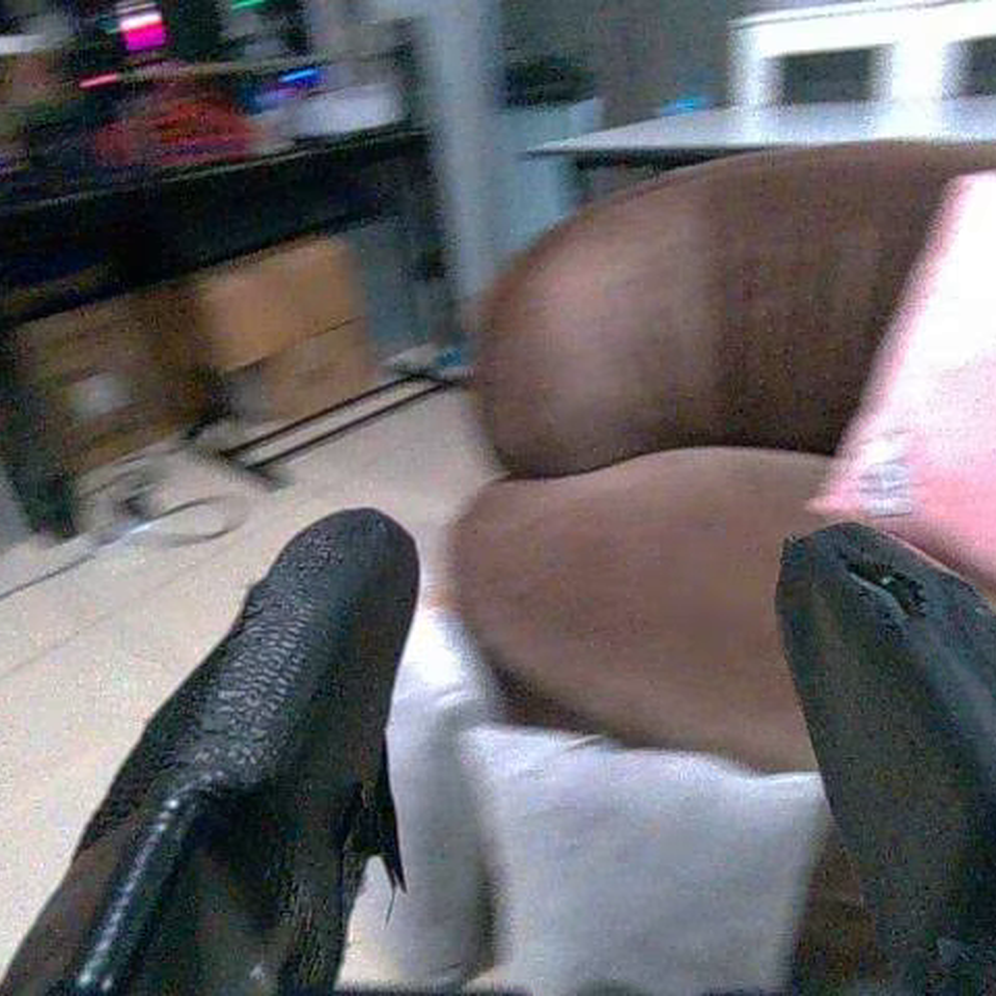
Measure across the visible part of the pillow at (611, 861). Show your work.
Physical size ≈ 25.4 cm
Edges: (492, 861), (812, 861)
Apparent size = 812 - 492 = 320 px
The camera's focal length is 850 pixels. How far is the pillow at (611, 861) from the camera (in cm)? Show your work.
Depth = focal length * physical size / apparent size = 850 * 25.4 / 320 = 67.5 cm
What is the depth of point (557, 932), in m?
0.666
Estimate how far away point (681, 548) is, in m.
0.873
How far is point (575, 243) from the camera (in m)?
1.077
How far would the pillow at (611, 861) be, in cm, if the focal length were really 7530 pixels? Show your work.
Depth = focal length * physical size / apparent size = 7530 * 25.4 / 320 = 597.7 cm
